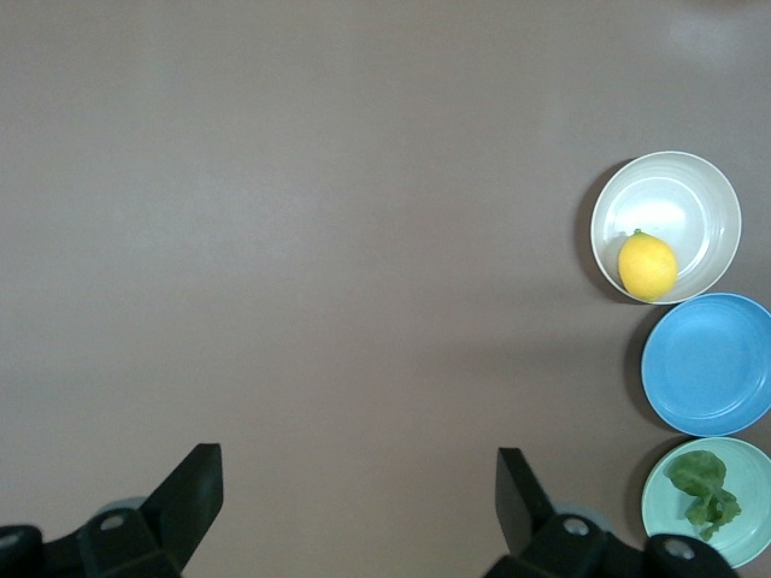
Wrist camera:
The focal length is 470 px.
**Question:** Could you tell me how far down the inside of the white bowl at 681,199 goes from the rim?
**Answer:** 0.6 in

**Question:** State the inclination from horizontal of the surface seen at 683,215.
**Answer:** 2 deg

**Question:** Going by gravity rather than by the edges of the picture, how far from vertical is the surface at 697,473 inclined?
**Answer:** 79 deg

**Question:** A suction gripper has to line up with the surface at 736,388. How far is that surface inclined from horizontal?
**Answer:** 1 deg

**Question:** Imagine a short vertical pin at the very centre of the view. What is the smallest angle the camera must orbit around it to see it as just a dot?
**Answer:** 5 deg

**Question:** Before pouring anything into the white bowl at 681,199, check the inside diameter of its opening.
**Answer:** 7.2 in

